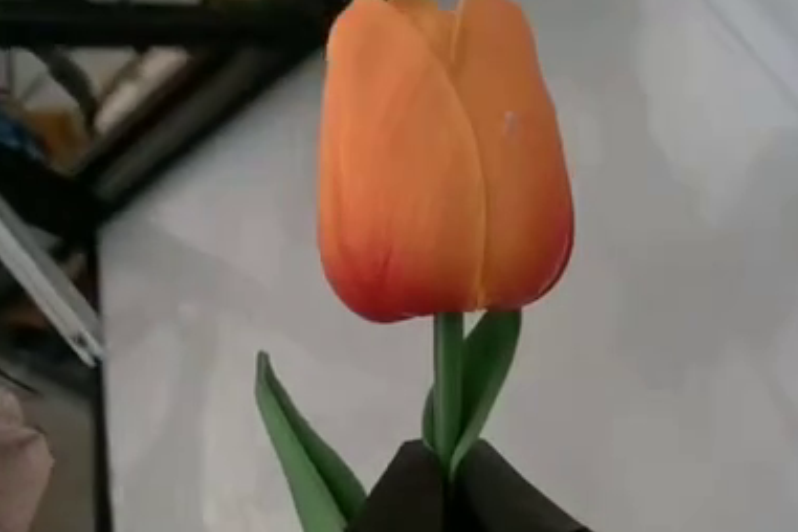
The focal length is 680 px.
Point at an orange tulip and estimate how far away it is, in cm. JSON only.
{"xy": [447, 149], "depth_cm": 8.9}
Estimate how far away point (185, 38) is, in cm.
42.1
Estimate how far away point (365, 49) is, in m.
0.090
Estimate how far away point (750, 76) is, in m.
0.270
